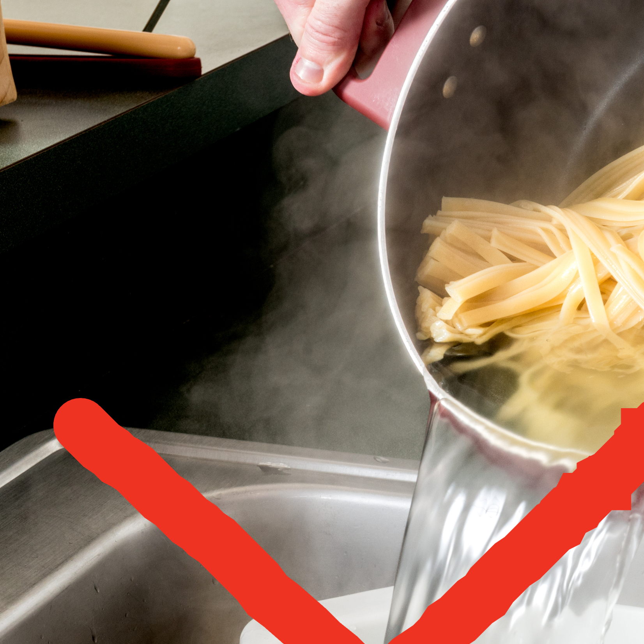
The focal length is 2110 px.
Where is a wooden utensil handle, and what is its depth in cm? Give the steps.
Pixel: (97, 39)
Opposite edges: (5, 30), (192, 48)
Apparent span = √((192 - 5)² + (48 - 30)²) = 188 px
Real span ≈ 9.4 cm
Distance from the camera = focal length × real span / apparent span = 2110 × 9.4 / 188 = 105.5 cm
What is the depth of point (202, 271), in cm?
123.0
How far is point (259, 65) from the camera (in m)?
1.142
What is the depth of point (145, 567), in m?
1.002
